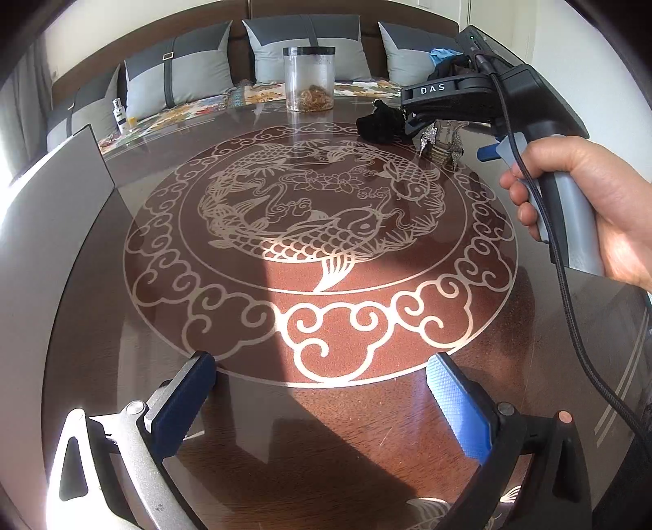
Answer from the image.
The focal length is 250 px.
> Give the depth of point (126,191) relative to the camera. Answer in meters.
0.220m.
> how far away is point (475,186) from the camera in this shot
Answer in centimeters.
21.3cm.
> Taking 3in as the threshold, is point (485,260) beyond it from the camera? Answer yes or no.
Yes.
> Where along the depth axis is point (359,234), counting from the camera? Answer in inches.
6.4in.
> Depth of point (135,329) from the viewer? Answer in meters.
0.122m.
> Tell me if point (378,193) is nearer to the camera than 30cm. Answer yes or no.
Yes.
